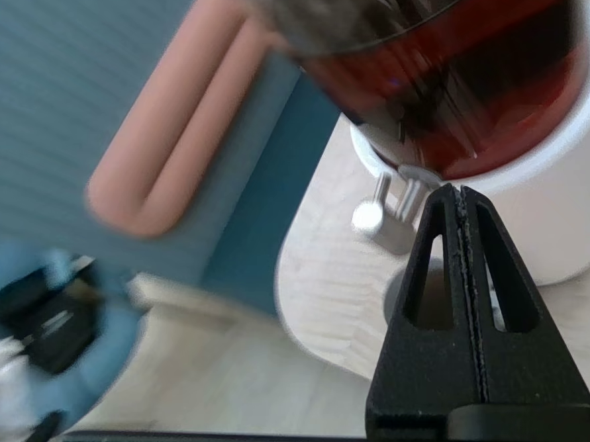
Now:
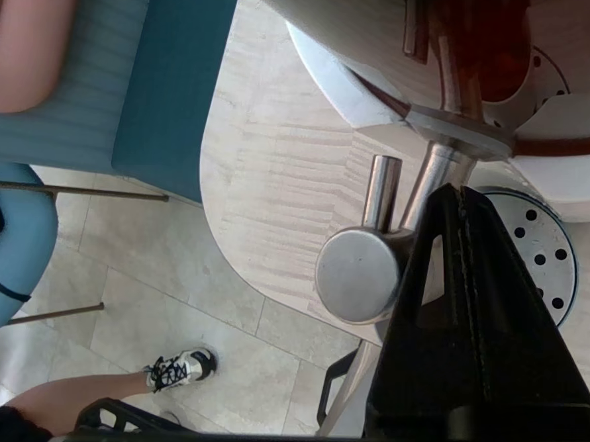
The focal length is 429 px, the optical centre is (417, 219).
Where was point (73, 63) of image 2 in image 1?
[194, 203]
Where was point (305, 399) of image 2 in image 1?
out of view
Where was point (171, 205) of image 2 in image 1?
[234, 331]
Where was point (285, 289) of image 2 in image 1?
[328, 348]
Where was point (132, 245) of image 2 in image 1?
[192, 368]
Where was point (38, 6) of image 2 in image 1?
[185, 165]
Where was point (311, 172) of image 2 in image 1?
[357, 261]
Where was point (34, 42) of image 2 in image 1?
[176, 187]
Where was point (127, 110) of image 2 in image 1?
[223, 239]
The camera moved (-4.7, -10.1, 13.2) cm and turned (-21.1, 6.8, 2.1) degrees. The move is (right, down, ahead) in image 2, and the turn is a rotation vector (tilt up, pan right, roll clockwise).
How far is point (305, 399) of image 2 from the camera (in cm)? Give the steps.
Same point in image 1: out of view, so can't triangulate
Depth ≈ 133.6 cm
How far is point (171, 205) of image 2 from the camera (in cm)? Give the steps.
Same point in image 1: (234, 331)
Lens distortion: small
Corrected for the turn = (234, 331) rotated by (21.1, -6.8, -2.1) degrees = (178, 180)
Shift in y = 180 − 205 = -25 px
Pixels from centre = 180 − 219 = -39 px
Depth = (focal length × move down − pixels from centre × move ahead) ÷ shift = (429 × (-10.1) − (-39) × 13.2) ÷ (-25) = (-4332.9 − (-514.8)) ÷ (-25) = -3818.1 ÷ (-25) = 152.7 cm
